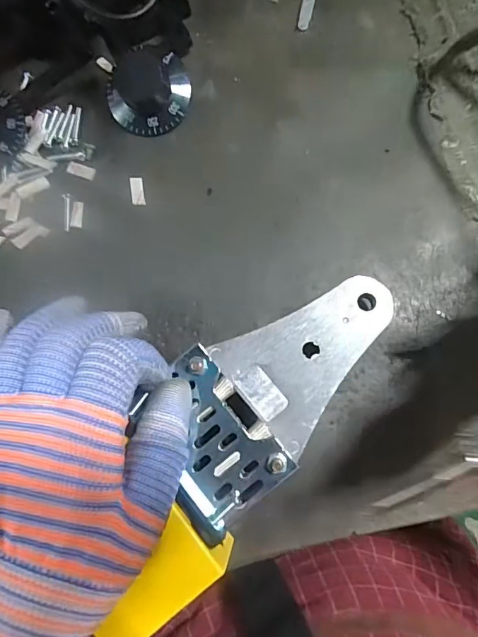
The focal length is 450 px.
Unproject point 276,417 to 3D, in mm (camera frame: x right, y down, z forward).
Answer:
(18, 47, 216)

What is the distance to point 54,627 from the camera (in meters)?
0.16

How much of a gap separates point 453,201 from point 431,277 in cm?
4.5

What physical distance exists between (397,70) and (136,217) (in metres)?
0.17

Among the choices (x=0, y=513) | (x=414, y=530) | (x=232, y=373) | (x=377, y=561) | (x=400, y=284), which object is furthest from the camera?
(x=414, y=530)

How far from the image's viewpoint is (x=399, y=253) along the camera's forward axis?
0.25 metres

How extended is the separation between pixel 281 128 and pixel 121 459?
0.20 metres

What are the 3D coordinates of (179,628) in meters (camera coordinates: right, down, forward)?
(-0.041, 0.217, 0.316)

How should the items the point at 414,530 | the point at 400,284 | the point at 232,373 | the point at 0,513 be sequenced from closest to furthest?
the point at 0,513, the point at 232,373, the point at 400,284, the point at 414,530

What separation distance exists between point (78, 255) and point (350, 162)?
16.5cm

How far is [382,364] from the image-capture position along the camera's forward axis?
0.24 m

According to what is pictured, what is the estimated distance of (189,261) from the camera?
0.26 metres

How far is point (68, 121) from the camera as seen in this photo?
0.27 meters

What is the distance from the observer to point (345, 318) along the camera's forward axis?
22.2cm

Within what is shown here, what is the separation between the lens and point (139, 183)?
26.4cm

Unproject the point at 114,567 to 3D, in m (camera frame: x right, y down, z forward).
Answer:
(-0.045, 0.091, 0.165)

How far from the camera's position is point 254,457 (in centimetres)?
21.4

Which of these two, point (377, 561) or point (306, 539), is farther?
point (377, 561)

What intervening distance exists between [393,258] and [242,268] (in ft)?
0.28

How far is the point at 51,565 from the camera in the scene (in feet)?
0.51

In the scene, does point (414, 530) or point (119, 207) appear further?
point (414, 530)

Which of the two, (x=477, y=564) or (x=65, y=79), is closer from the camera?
(x=65, y=79)

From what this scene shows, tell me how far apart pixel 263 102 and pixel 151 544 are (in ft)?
0.78
